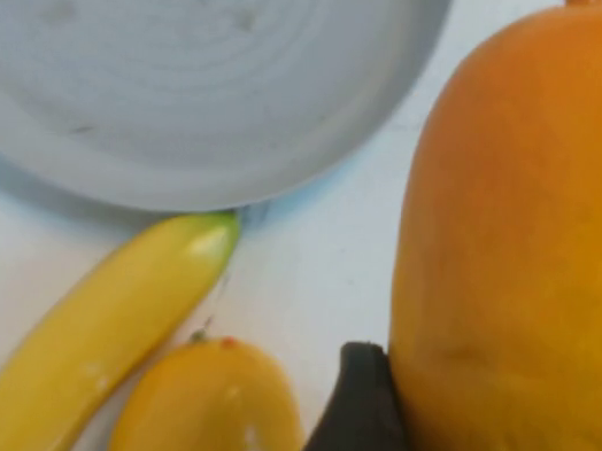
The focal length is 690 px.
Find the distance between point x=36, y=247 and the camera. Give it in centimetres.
Approx. 25.7 cm

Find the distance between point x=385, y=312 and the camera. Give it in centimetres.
Approx. 25.2 cm

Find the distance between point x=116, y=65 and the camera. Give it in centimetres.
Approx. 24.4 cm

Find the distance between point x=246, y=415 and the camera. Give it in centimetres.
Approx. 21.2 cm

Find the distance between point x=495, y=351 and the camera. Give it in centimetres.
Approx. 8.1 cm

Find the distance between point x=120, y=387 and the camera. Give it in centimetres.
Approx. 25.1 cm

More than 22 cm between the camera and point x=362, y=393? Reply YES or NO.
NO

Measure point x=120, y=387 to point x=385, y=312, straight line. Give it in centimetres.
Approx. 10.0 cm

